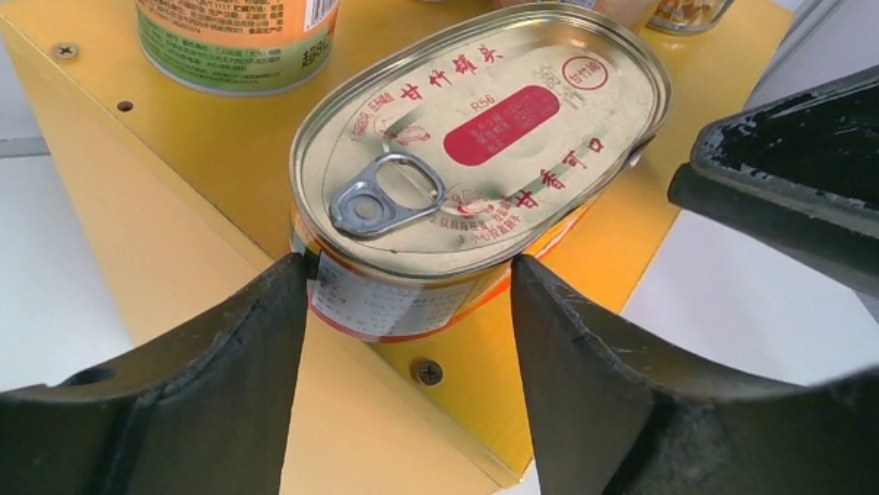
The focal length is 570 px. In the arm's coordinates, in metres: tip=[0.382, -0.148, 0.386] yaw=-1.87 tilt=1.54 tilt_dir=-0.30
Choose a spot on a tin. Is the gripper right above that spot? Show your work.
Tin: at (462, 151)
Going straight down, the gripper lands at: (407, 270)
Gap right in the picture ≈ 0.010 m
Gap up in the picture ≈ 0.027 m
Picture right, in the arm's axes = (cos(yaw), sin(yaw)) = (cos(-1.87), sin(-1.87)) = (-0.295, -0.956)
Picture up, in the arm's axes = (-sin(yaw), cos(yaw)) = (0.956, -0.295)
Move = gap right × picture right + gap up × picture up = 0.010 × (-0.295, -0.956) + 0.027 × (0.956, -0.295) = (0.023, -0.018) m
New position = tip + move = (0.382, -0.148) + (0.023, -0.018) = (0.405, -0.166) m
Distance to move = √(0.023² + (-0.018)²) = 0.029 m
Lined up (within 0.02 m)? 0.029 ≥ 0.02, so no
